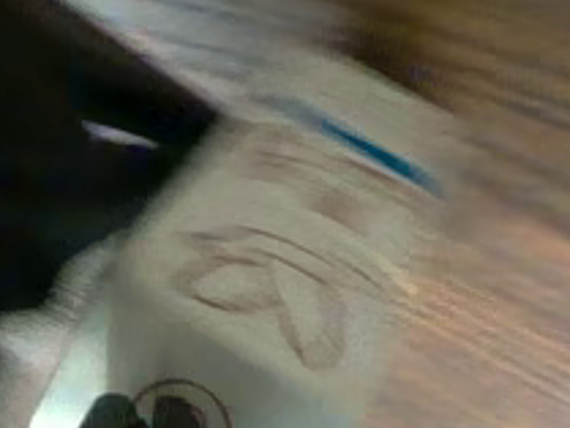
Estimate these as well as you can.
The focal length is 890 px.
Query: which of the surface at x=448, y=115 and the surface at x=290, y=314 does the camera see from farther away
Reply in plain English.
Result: The surface at x=448, y=115, by depth.
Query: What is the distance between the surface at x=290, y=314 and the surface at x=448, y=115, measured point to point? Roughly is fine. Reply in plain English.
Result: The distance is about 0.07 m.
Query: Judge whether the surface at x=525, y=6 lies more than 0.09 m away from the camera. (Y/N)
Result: Y
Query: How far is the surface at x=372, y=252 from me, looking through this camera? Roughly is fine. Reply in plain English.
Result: Approximately 0.13 m.
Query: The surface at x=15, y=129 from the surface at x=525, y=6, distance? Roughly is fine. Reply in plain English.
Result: ~0.11 m
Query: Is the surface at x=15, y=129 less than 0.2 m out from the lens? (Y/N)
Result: Y
